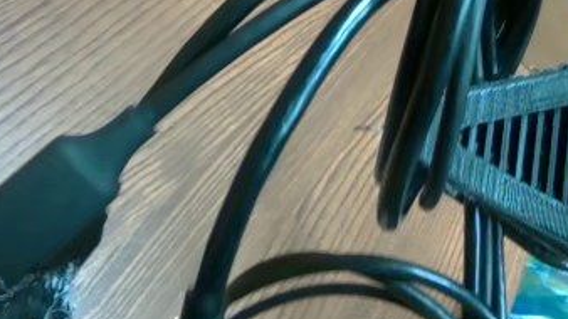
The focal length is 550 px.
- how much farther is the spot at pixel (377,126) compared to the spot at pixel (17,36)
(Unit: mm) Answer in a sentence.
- Depth difference is 153 mm.
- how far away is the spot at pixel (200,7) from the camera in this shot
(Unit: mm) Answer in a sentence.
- It's about 548 mm away.
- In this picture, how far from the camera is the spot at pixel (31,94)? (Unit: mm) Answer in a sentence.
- Its depth is about 440 mm.
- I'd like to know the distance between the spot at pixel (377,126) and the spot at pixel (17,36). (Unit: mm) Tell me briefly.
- Around 357 mm, point to point.
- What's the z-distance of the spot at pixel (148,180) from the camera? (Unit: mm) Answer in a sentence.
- I'd say 460 mm.
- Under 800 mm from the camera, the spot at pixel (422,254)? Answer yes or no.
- yes
